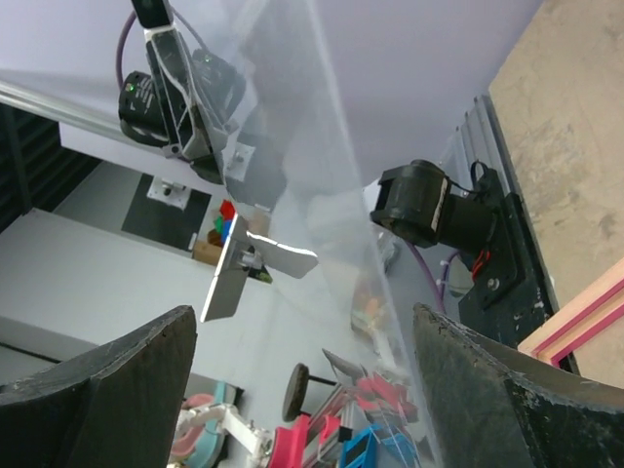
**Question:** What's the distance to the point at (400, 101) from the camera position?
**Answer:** Approx. 73.3 cm

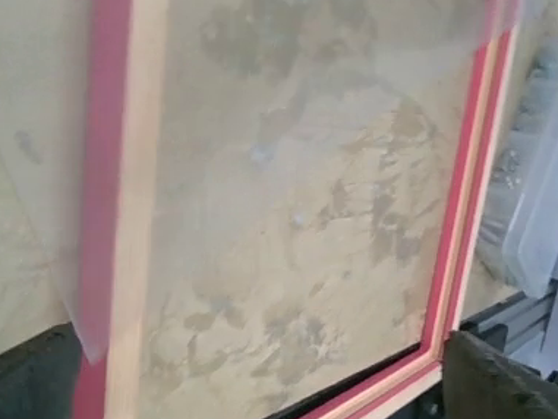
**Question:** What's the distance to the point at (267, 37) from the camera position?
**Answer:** Approx. 26.6 cm

